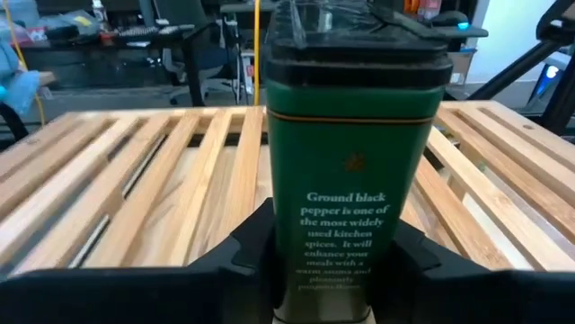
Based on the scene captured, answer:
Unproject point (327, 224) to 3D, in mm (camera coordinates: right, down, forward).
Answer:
(8, 13, 63)

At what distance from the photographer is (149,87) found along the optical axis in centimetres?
302.9

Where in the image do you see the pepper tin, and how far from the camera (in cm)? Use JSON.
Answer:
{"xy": [352, 153], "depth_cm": 5.3}

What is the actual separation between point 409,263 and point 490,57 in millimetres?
3361

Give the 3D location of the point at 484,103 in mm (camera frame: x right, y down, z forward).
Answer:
(183, -58, 272)

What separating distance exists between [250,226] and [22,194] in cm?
15.0

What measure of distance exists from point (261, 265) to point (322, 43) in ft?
0.147

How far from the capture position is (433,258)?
6.2 cm

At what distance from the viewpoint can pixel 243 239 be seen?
73 mm

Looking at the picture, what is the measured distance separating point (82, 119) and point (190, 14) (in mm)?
2522

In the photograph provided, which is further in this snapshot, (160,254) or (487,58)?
(487,58)

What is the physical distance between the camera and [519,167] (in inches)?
7.01

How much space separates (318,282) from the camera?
0.245 ft

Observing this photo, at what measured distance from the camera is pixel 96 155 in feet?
0.602

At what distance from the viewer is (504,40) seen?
8.420ft

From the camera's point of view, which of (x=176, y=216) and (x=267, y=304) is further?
(x=176, y=216)

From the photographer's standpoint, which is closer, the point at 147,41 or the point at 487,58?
the point at 147,41

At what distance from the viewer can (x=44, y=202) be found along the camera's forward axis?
0.143m
